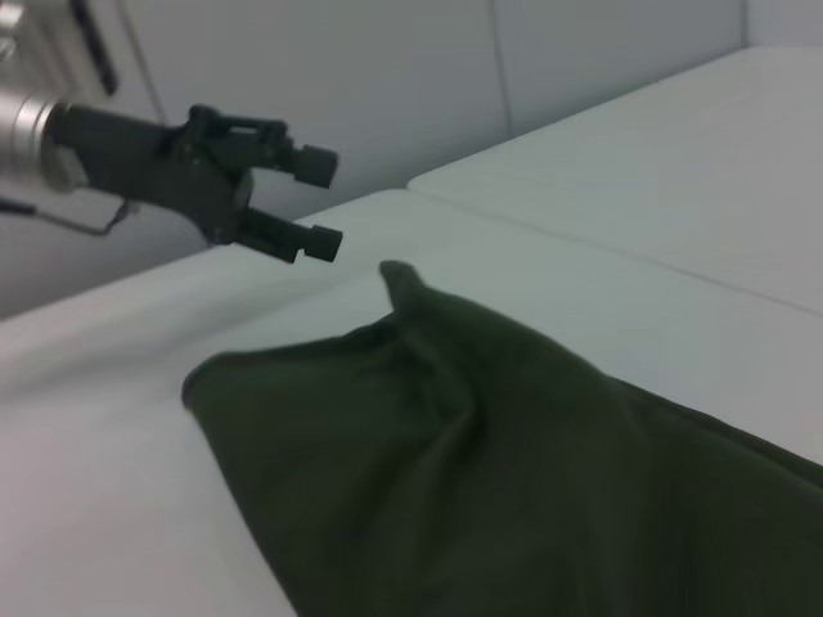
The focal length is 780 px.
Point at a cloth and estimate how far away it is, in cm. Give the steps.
Pixel: (432, 463)
Opposite edges: (208, 440), (760, 440)
Size in pixels = 760 - 208 = 552 px
Actual size ≈ 29.1 cm
Depth = focal length * actual size / size in pixels = 780 * 29.1 / 552 = 41.1 cm
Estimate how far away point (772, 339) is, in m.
0.437
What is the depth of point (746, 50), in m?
1.062
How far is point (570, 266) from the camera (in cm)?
57.9
